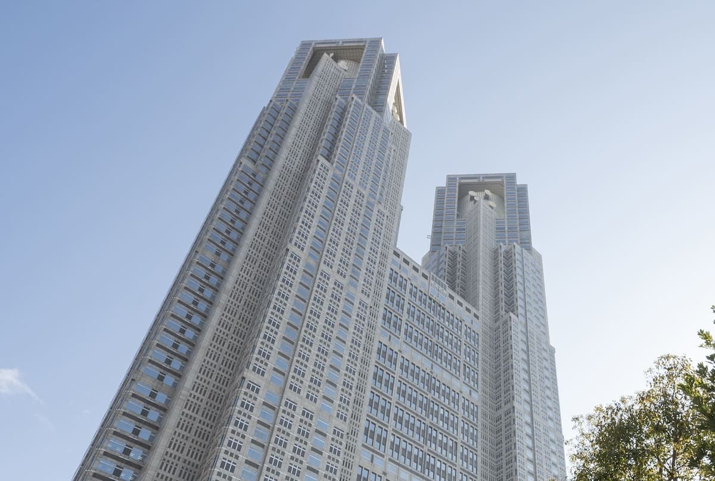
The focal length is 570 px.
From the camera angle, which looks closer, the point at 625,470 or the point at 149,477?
the point at 625,470

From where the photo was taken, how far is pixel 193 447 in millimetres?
79625

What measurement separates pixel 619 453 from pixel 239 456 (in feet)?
180

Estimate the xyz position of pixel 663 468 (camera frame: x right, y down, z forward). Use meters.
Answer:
(15.54, 11.60, 29.02)

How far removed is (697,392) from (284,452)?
208ft

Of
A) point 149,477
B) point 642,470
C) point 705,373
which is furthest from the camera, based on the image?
point 149,477

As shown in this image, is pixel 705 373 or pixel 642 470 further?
pixel 642 470

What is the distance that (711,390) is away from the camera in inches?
920

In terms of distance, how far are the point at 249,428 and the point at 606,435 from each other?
180 ft

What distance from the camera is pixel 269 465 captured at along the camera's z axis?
2972 inches

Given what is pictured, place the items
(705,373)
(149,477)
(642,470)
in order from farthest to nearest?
(149,477) > (642,470) > (705,373)

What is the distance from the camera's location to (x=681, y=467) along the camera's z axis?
28.8 meters

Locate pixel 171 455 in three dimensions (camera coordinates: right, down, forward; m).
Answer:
(-25.29, 29.18, 77.62)

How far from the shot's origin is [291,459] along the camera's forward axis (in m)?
78.0

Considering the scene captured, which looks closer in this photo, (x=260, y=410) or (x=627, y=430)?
(x=627, y=430)

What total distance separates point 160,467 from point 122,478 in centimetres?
485

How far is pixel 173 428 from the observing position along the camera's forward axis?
79500mm

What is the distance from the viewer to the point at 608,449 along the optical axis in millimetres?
31688

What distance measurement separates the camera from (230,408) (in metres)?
78.9

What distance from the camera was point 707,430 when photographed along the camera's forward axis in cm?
2209

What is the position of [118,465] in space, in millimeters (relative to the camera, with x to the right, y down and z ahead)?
(-31607, 29871, 75688)

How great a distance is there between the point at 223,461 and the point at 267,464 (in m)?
6.04

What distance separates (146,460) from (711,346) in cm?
7299
